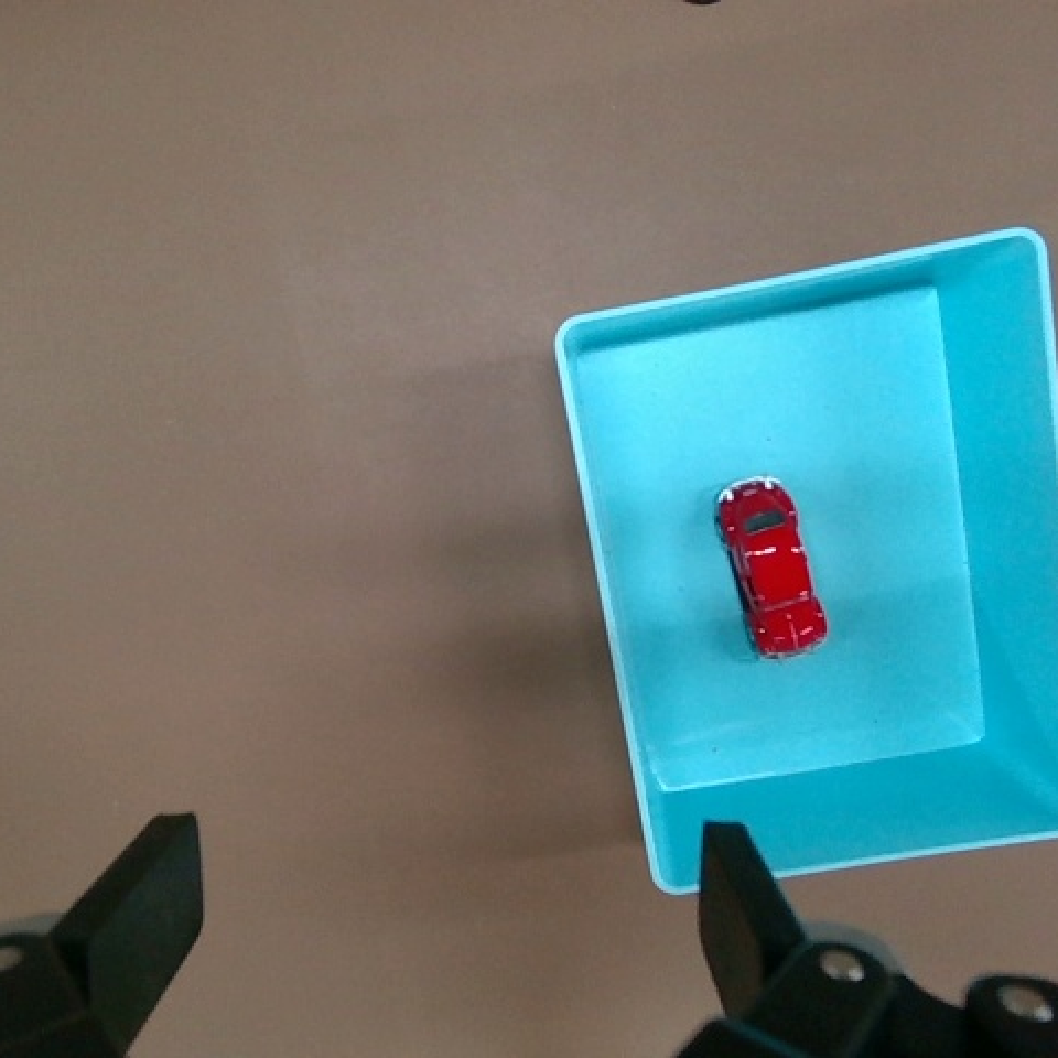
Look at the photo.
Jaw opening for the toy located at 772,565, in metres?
0.043 metres
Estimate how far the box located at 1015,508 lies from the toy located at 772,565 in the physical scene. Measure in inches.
5.3 inches
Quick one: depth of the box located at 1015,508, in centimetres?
47.0 centimetres
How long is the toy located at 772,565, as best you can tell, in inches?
4.3 inches
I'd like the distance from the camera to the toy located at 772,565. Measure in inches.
19.8 inches
